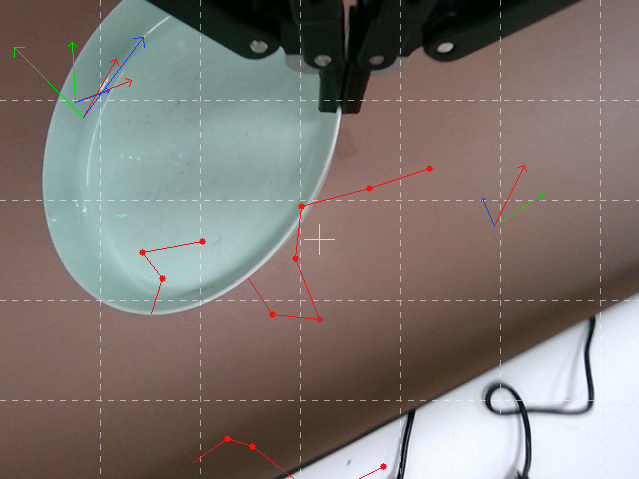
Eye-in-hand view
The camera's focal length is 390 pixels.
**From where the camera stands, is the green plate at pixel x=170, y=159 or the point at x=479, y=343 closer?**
The green plate at pixel x=170, y=159 is the nearer one.

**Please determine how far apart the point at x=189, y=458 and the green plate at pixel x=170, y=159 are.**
29.1 cm

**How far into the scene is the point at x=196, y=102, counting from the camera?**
18.7 cm.

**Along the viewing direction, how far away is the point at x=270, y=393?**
The camera is 36.2 cm from the point at x=270, y=393.

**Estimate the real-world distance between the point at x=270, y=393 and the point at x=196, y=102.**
approx 27.7 cm

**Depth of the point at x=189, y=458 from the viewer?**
Looks like 34.6 cm.

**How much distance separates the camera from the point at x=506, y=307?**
Estimated at 42.1 cm.

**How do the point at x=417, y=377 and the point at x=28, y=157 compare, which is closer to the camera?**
Should be the point at x=28, y=157.

